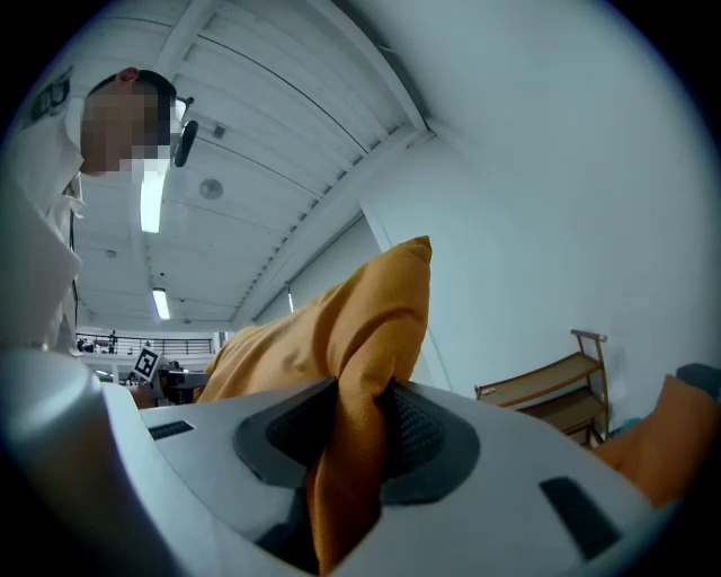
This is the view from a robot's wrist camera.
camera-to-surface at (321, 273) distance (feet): 7.3
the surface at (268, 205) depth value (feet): 5.7
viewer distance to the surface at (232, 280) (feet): 8.8
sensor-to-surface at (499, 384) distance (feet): 2.5
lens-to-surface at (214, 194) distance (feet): 3.3
